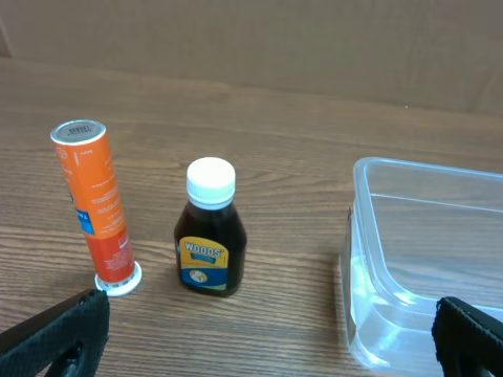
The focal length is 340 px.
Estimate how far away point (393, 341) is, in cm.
19.6
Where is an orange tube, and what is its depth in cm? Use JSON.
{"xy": [92, 204], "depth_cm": 19.9}
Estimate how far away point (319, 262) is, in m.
0.307
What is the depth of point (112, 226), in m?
0.217
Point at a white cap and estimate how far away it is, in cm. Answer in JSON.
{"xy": [212, 182], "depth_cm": 20.3}
